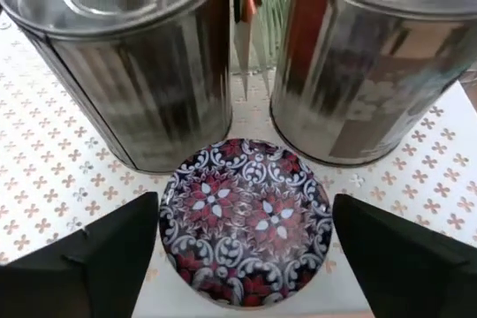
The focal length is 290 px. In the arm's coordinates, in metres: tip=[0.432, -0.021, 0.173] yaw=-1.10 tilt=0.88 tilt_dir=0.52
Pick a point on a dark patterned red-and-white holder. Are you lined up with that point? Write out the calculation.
Dark patterned red-and-white holder: at (245, 219)
Spot straight below the gripper: (249, 207)
Offset right in the image ≈ -0.001 m
Offset up in the image ≈ -0.009 m
Image right, in the arm's axes = (cos(yaw), sin(yaw)) = (cos(-1.10), sin(-1.10)) = (0.454, -0.891)
Image up, in the arm's axes = (-sin(yaw), cos(yaw)) = (0.891, 0.454)
Move = offset right × image right + offset up × image up = -0.001 × (0.454, -0.891) + (-0.009) × (0.891, 0.454) = (-0.008, -0.003) m
New position = tip + move = (0.432, -0.021) + (-0.008, -0.003) = (0.424, -0.024) m
Distance to move = √((-0.008)² + (-0.003)²) = 0.009 m
Lined up (within 0.02 m)? 0.009 < 0.02, so yes
